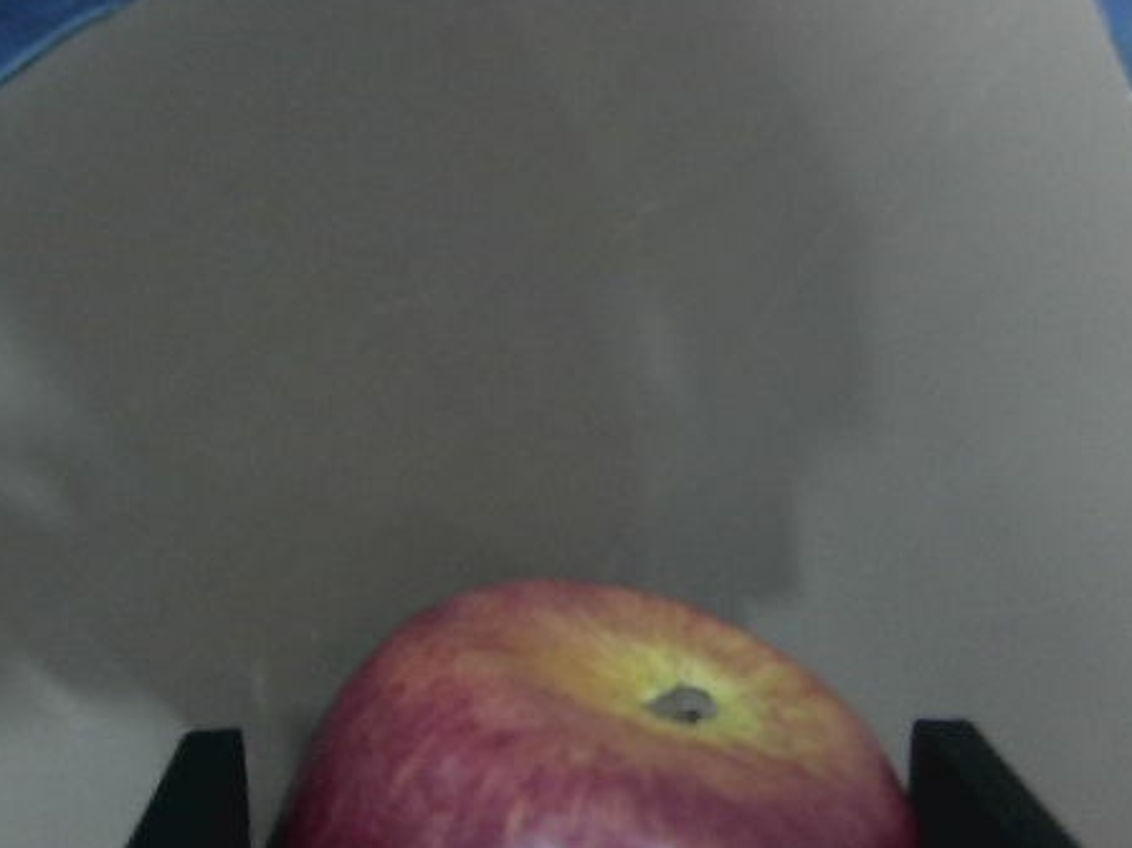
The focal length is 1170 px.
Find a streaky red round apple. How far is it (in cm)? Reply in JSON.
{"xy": [560, 763], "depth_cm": 11.9}
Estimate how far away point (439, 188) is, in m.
0.156
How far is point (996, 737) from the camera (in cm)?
20.3
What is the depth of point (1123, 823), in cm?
21.5
